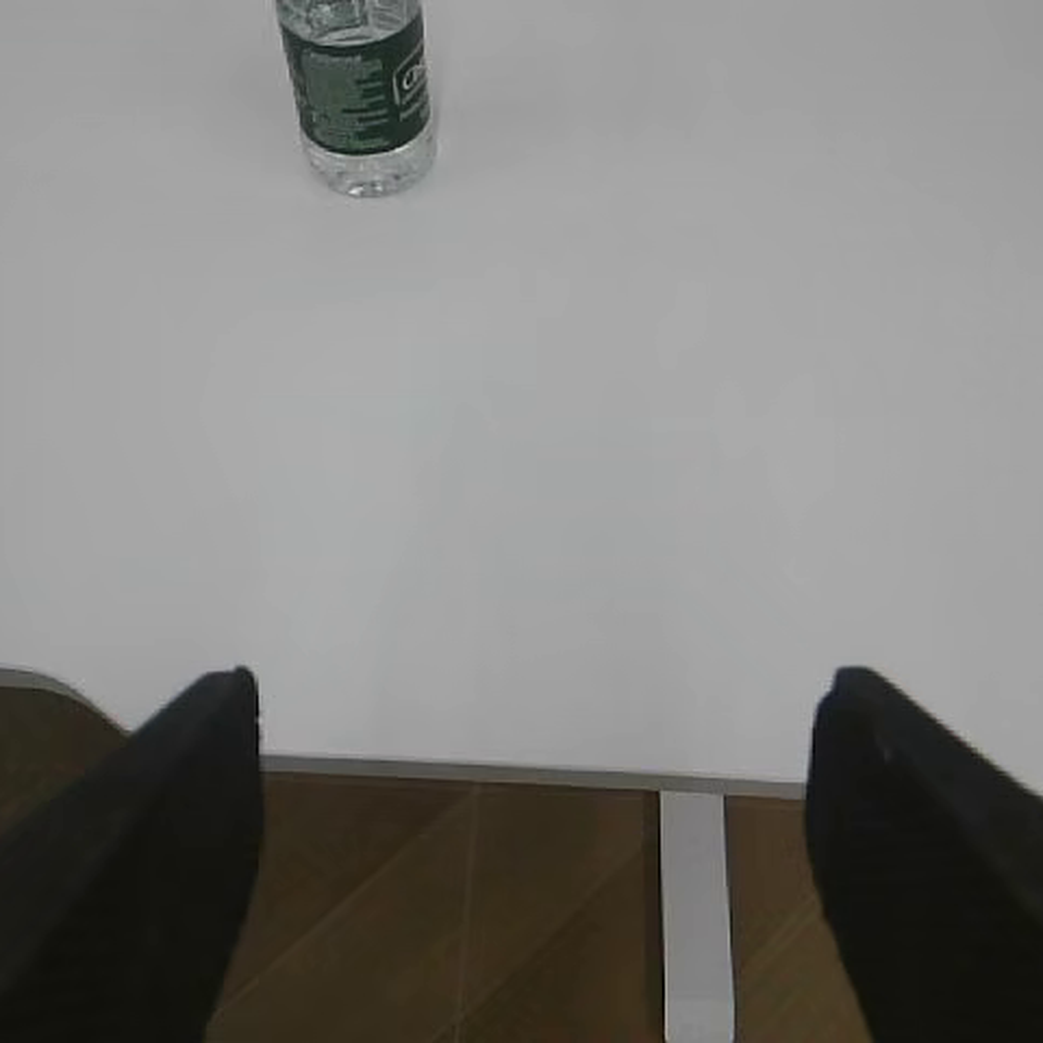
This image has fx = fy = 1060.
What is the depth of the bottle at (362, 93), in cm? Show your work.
Actual span ≈ 5.5 cm
Endpoints: (296, 102), (426, 86)
Span in pixels = sqrt((426 - 296)^2 + (102 - 86)^2) = 131 px
Distance from the camera = focal length * actual span / span in pixels = 1060 * 5.5 / 131 = 44.5 cm
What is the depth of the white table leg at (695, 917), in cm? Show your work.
Actual span ≈ 6.0 cm
Endpoints: (664, 919), (729, 916)
Span in pixels = sqrt((729 - 664)^2 + (919 - 916)^2) = 65 px
Distance from the camera = focal length * actual span / span in pixels = 1060 * 6.0 / 65 = 97.8 cm
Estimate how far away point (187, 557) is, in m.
0.378
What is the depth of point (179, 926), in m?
0.094
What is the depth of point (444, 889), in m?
1.003
